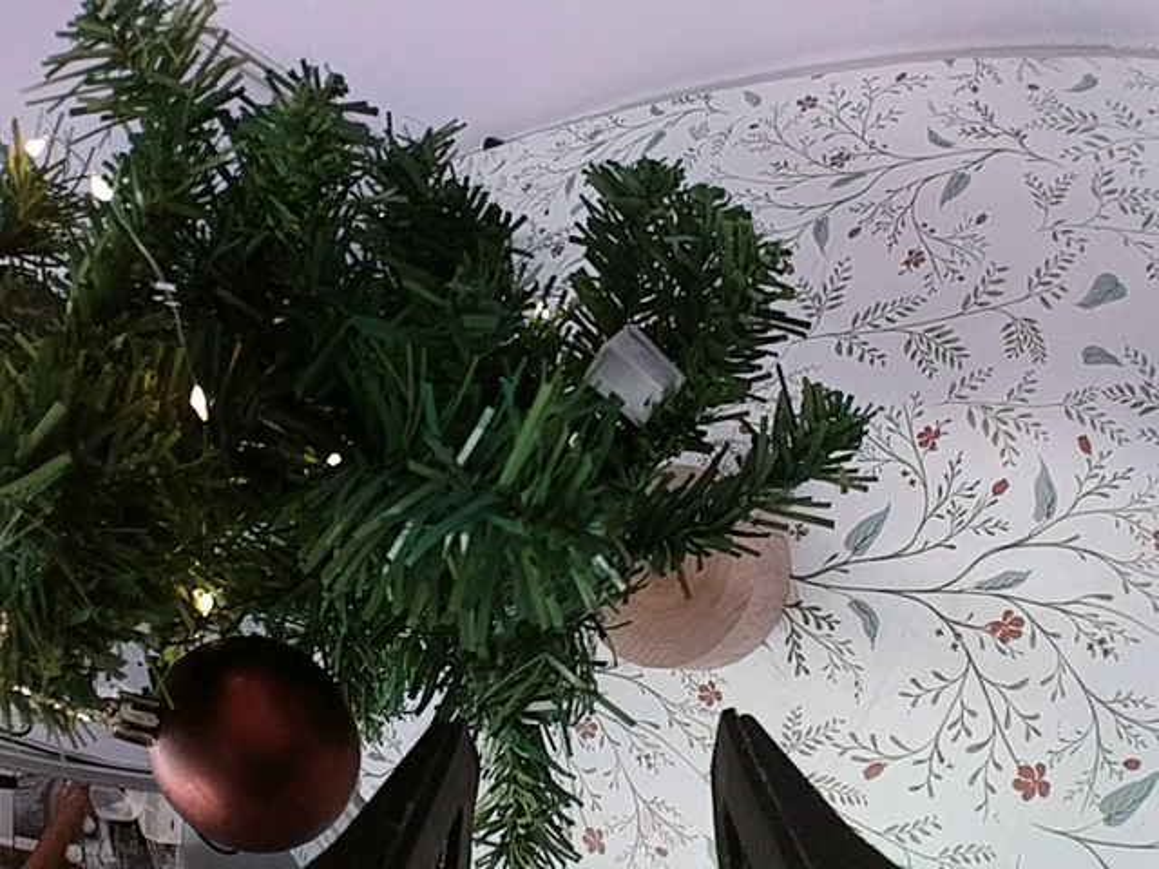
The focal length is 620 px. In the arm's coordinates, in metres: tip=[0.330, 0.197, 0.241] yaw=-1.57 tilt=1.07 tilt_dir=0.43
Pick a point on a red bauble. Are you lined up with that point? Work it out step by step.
Red bauble: pixel (254, 743)
Going straight down, the gripper lands at: (883, 709)
Error right in the picture ≈ -0.052 m
Error up in the picture ≈ -0.003 m
Picture right, in the arm's axes = (cos(yaw), sin(yaw)) = (cos(-1.57), sin(-1.57)) = (0.001, -1.000)
Picture up, in the arm's axes = (-sin(yaw), cos(yaw)) = (1.000, 0.001)
Move = error right × picture right + error up × picture up = -0.052 × (0.001, -1.000) + (-0.003) × (1.000, 0.001) = (-0.003, 0.052) m
Target = tip + move = (0.330, 0.197) + (-0.003, 0.052) = (0.327, 0.249) m
Distance to move = √((-0.003)² + 0.052²) = 0.052 m
Lined up (within 0.02 m)? 0.052 ≥ 0.02, so no
